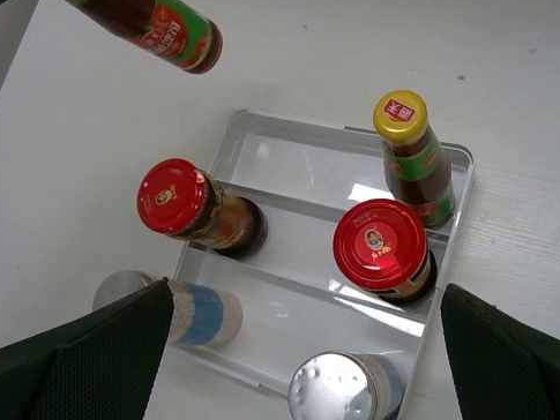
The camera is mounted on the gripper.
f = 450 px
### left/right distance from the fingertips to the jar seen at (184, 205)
Left 4.4 in

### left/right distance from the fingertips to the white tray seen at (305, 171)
Left 0.7 in

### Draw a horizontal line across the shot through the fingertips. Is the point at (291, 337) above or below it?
Below

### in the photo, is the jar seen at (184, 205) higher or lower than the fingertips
Higher

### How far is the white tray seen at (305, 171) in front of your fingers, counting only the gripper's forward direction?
11.6 in

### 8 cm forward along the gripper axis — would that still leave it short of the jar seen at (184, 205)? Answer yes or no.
Yes

